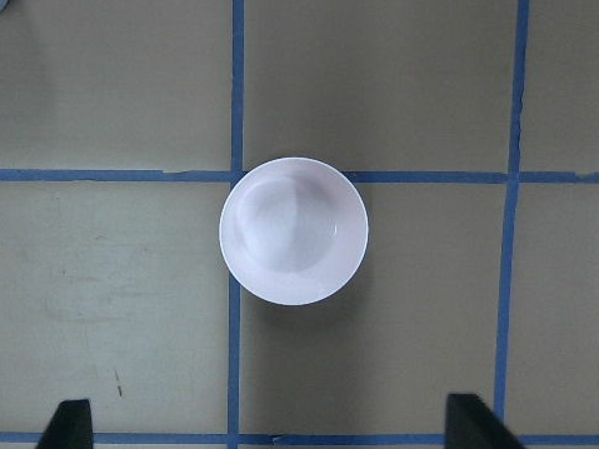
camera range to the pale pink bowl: 51.0 cm
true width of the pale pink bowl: 12.1 cm
